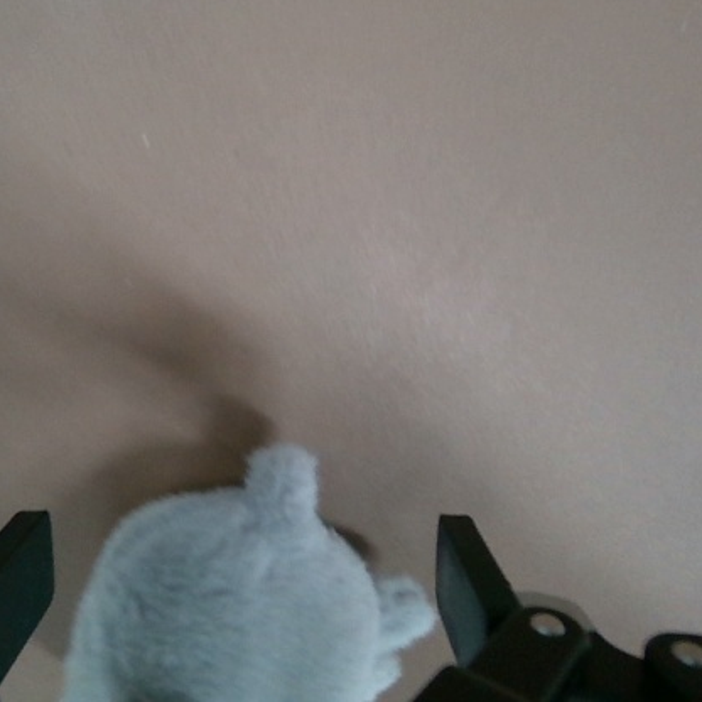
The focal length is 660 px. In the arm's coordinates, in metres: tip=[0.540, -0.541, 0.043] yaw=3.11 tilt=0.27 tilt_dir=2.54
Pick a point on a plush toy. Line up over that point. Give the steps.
Plush toy: pixel (247, 601)
Spot straight below the gripper: (240, 537)
Error right in the image ≈ -0.001 m
Error up in the image ≈ -0.012 m
Image right, in the arm's axes = (cos(yaw), sin(yaw)) = (cos(3.11), sin(3.11)) = (-1.000, 0.032)
Image up, in the arm's axes = (-sin(yaw), cos(yaw)) = (-0.032, -1.000)
Move = error right × image right + error up × image up = -0.001 × (-1.000, 0.032) + (-0.012) × (-0.032, -1.000) = (0.001, 0.012) m
Target = tip + move = (0.540, -0.541) + (0.001, 0.012) = (0.541, -0.529) m
Distance to move = √(0.001² + 0.012²) = 0.012 m
Lined up before the move (within 0.02 m)? 0.012 < 0.02, so yes
